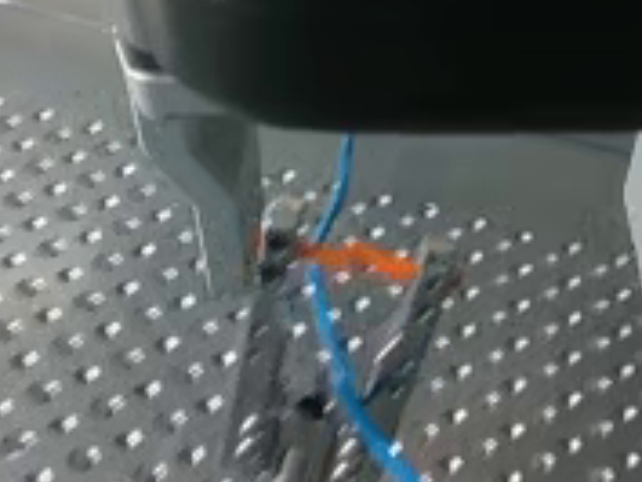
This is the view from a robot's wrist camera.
[request] What depth does the camera see the surface at (x=371, y=277) at?
[reply] The surface at (x=371, y=277) is at a depth of 41 cm.
[request] Depth comparison between the surface at (x=553, y=172) and the surface at (x=622, y=414): which is farther?
[reply] Comparing how far the surface at (x=553, y=172) and the surface at (x=622, y=414) are from the camera, the farther is the surface at (x=553, y=172).
[request] Compute the depth of the surface at (x=331, y=469) in camera coordinates.
[reply] The distance between the camera and the surface at (x=331, y=469) comes out to 21 cm.
[request] In three-dimensional space, how far apart are the surface at (x=553, y=172) and the surface at (x=172, y=219)?
[reply] The real-world distance between the surface at (x=553, y=172) and the surface at (x=172, y=219) is approximately 17 cm.
[request] Between the surface at (x=585, y=259) and the surface at (x=331, y=469), what's the distance?
[reply] Taking depth into account, the surface at (x=585, y=259) and the surface at (x=331, y=469) are 25 cm apart.
[request] What is the distance between the camera and the surface at (x=585, y=259)?
[reply] In this image, the depth of the surface at (x=585, y=259) is roughly 44 cm.
